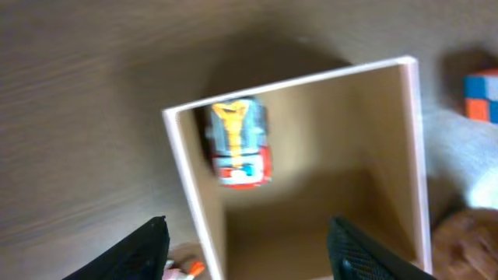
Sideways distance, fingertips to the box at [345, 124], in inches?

The side offset from the fingertips to the box at [345, 124] works out to 4.4 in right.

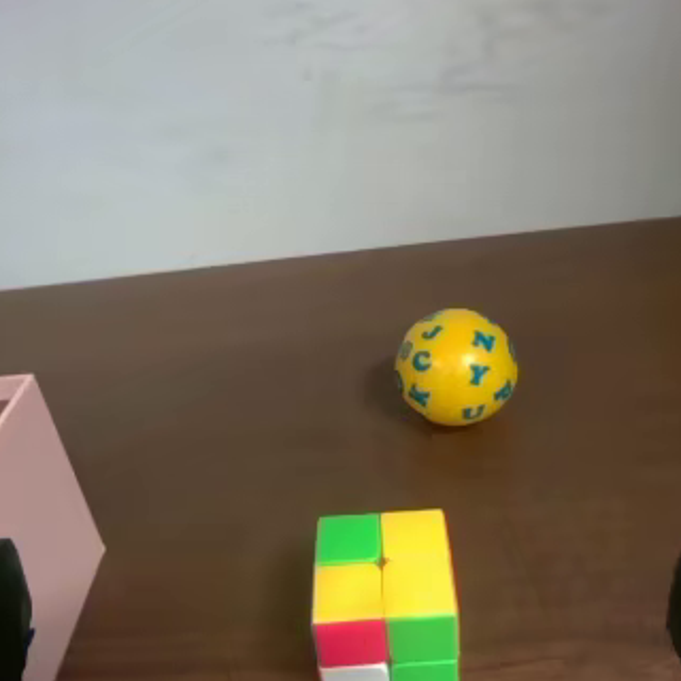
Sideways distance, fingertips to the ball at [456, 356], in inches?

The side offset from the fingertips to the ball at [456, 356] works out to 1.9 in right.

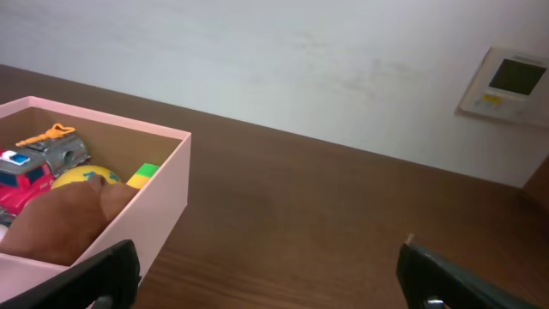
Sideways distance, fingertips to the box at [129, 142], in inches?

The side offset from the fingertips to the box at [129, 142] works out to 6.6 in left.

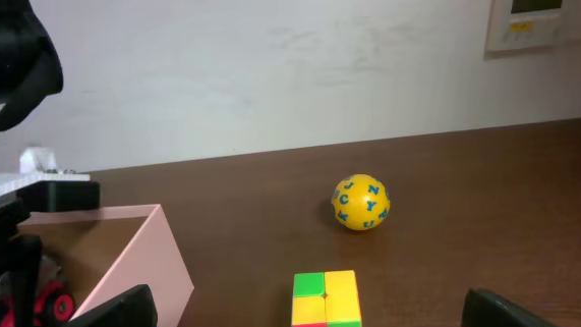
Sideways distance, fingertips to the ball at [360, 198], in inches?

The side offset from the fingertips to the ball at [360, 198] works out to 1.9 in right.

